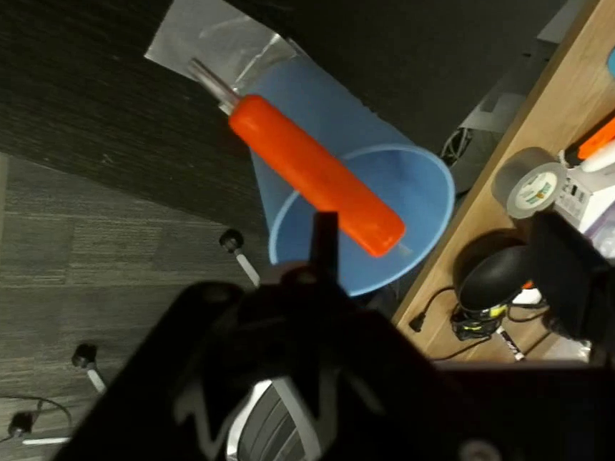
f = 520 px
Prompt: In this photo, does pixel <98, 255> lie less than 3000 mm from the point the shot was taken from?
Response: Yes.

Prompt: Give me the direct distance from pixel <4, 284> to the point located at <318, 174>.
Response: 1690 mm.

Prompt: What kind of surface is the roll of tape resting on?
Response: A light wooden surface.

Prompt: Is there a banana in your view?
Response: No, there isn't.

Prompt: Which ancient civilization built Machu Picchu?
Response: The Inca.

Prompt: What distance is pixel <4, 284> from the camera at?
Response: 1629 mm.

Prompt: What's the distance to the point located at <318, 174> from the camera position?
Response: 199 mm.

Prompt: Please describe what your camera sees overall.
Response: A blue cup lies tilted near a dark surface, with an orange-handled tool in front of it. On the right, a light wooden surface holds a roll of grey tape, cables and other clutter. Grey flooring shows at the lower left, and dark, blurry gripper parts fill the bottom of the view.

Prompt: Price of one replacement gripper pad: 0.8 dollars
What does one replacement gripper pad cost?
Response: One replacement gripper pad costs 0.8 dollars.

